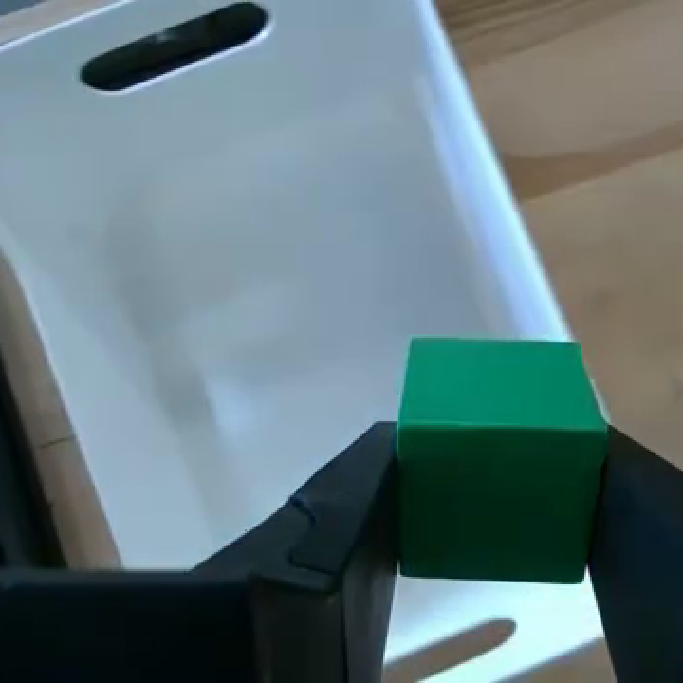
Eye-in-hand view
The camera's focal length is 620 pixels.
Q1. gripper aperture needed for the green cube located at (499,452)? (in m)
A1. around 0.030 metres

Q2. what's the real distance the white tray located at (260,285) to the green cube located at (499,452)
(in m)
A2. around 0.169 metres

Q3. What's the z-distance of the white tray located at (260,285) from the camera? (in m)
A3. around 0.234 metres

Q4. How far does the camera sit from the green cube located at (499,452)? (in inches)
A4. around 3.5 inches

